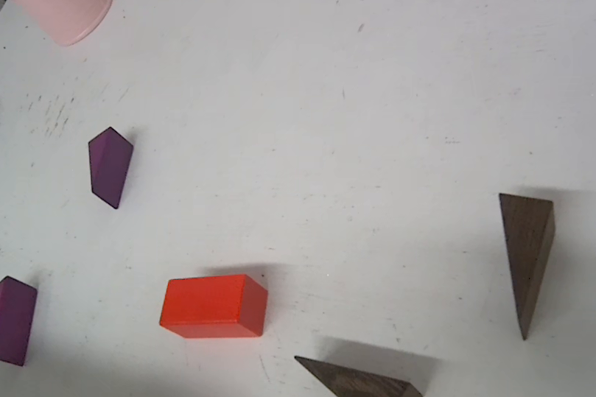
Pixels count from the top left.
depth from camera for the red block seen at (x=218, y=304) Around 299mm.
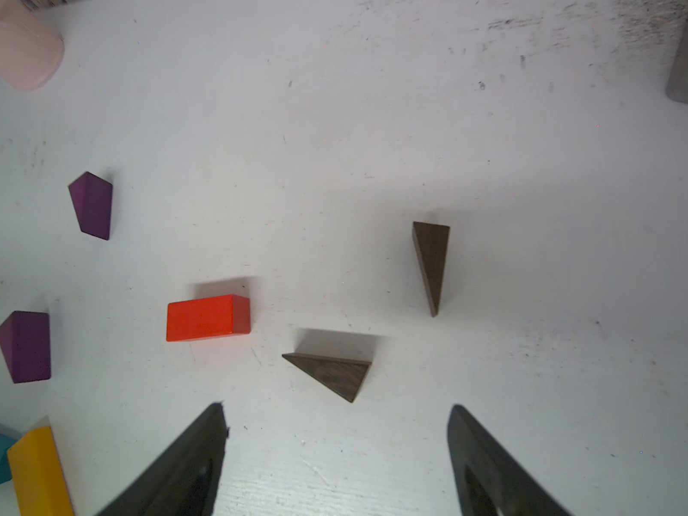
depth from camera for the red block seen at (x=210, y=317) Around 230mm.
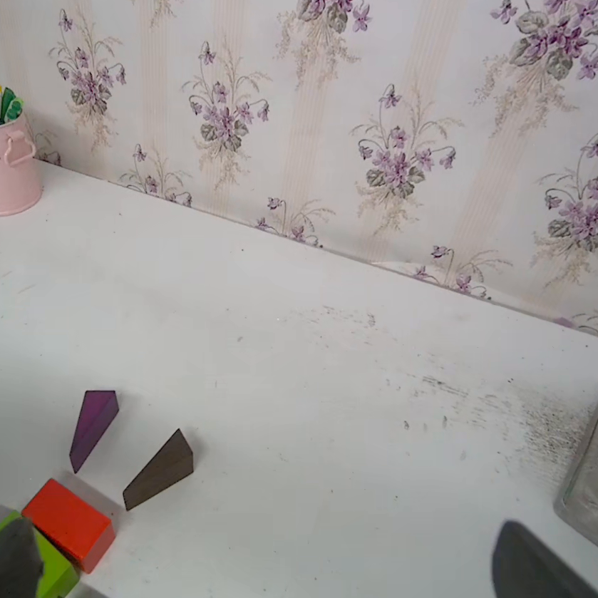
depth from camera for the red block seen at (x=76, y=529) Around 343mm.
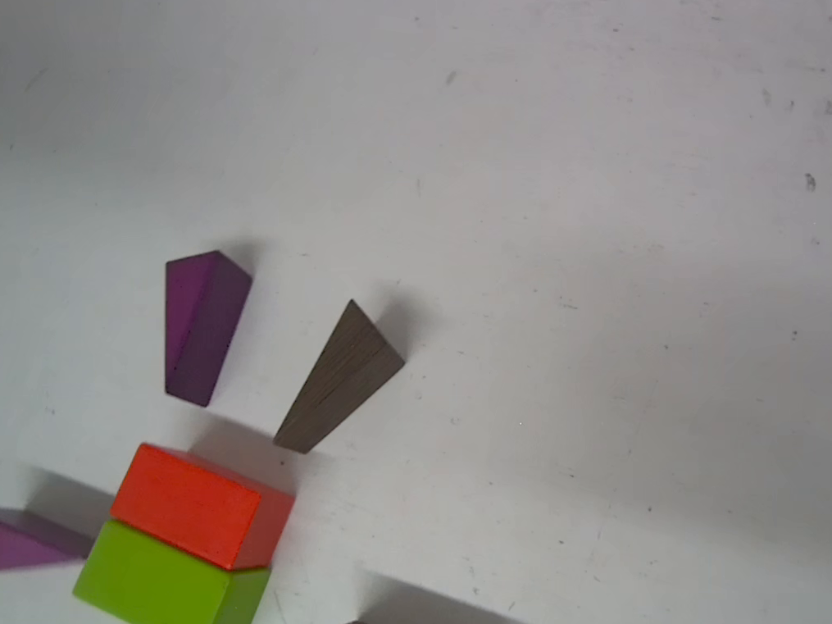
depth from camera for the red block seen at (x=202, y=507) Around 222mm.
